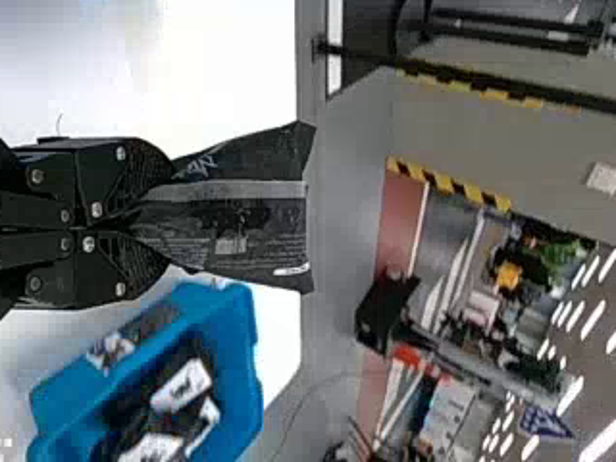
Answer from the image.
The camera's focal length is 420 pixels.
Let me know the depth of the spot at pixel 503,328. 31.9 ft
By what amount is the spot at pixel 387,60 deeper than the spot at pixel 143,357? 3.9 ft
Quick one: depth of the spot at pixel 16,120? 0.9 ft
What depth would a depth sensor at the camera report for the spot at pixel 249,104? 1.5 ft
How far is the spot at pixel 595,135 from where the picture was taken? 6.4 ft
If you measured straight from the spot at pixel 503,328 to the spot at pixel 16,120 with a ruler, what would you get? 35.5 ft
Estimate the camera's range to the spot at pixel 380,405. 18.4 ft
